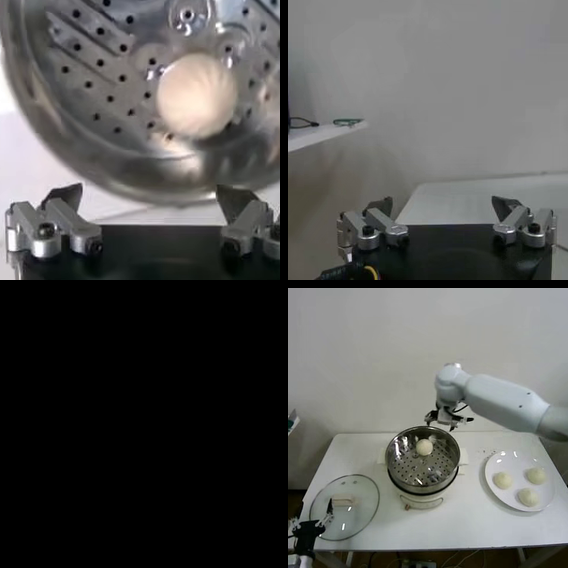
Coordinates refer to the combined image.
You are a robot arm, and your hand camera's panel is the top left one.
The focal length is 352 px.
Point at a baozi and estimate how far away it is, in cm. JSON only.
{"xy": [193, 95], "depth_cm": 31.1}
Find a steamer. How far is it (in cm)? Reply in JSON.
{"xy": [110, 18], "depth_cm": 31.1}
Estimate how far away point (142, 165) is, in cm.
32.9
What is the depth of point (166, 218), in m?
0.56
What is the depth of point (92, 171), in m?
0.28
